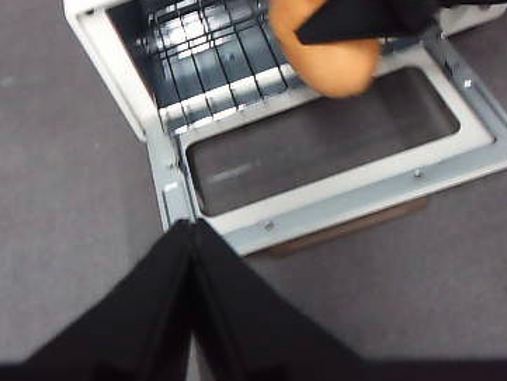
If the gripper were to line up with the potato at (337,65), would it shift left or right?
right
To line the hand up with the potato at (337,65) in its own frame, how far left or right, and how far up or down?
right by 0.109 m; down by 0.065 m
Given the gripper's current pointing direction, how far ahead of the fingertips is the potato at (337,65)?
0.355 m
